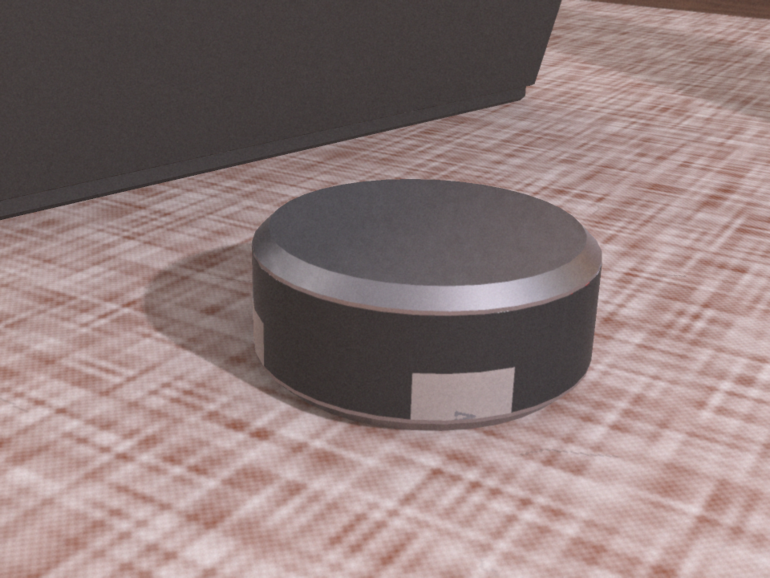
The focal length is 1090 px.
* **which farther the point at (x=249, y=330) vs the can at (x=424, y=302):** point at (x=249, y=330)
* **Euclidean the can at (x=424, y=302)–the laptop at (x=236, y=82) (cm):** 20
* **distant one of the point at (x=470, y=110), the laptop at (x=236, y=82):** point at (x=470, y=110)
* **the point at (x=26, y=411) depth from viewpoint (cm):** 25
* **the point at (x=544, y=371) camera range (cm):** 24
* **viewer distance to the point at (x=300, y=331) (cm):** 24
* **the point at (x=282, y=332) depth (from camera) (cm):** 25
